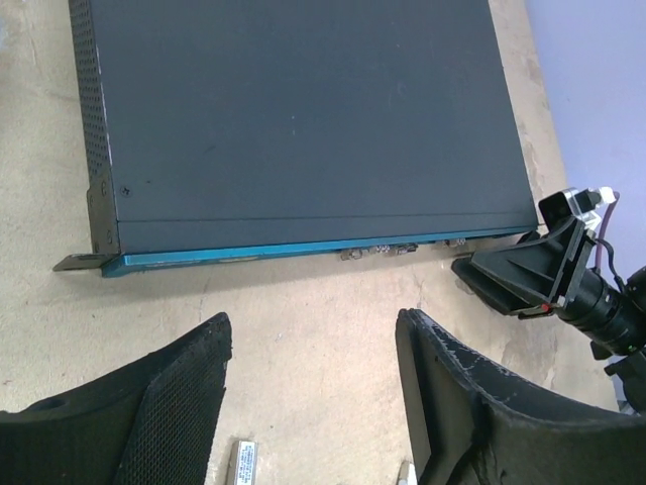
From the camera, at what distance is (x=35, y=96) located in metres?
0.23

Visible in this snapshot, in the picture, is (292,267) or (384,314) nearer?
(292,267)

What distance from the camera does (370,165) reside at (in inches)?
12.70

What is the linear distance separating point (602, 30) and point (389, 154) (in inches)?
22.11

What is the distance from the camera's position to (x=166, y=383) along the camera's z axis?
0.09 m

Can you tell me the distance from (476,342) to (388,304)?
0.440 feet

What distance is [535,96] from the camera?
2.177ft

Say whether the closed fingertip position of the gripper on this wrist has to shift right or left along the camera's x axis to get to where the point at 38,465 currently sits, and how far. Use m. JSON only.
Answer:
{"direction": "left", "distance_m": 0.034}

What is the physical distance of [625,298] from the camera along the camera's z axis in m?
0.41

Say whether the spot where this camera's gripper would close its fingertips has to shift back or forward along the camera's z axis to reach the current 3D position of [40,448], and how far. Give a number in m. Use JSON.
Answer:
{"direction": "back", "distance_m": 0.095}

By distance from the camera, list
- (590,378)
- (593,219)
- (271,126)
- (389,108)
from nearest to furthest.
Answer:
(271,126), (389,108), (593,219), (590,378)

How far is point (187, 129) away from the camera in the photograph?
233 millimetres

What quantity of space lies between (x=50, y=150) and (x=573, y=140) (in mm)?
733

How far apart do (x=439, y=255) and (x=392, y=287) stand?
0.08 metres

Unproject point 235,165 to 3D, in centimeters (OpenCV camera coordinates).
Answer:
(-4.9, -4.4, 24.8)

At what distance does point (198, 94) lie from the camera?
242 millimetres

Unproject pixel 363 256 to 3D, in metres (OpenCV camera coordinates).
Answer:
(0.034, 0.011, 0.356)

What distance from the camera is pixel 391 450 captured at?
336 millimetres

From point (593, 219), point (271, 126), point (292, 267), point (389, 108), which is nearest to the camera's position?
point (271, 126)

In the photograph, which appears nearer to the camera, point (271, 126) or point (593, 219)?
point (271, 126)

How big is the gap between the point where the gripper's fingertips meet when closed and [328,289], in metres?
0.18

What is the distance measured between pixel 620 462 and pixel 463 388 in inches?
1.80

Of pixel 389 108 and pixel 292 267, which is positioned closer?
pixel 292 267

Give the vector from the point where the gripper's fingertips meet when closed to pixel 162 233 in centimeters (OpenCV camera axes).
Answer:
(-7.7, -3.0, 6.5)

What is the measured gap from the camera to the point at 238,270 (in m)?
0.28

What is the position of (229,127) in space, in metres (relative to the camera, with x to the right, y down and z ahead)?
(-0.053, -0.065, 0.250)

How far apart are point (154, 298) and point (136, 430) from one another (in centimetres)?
17.9
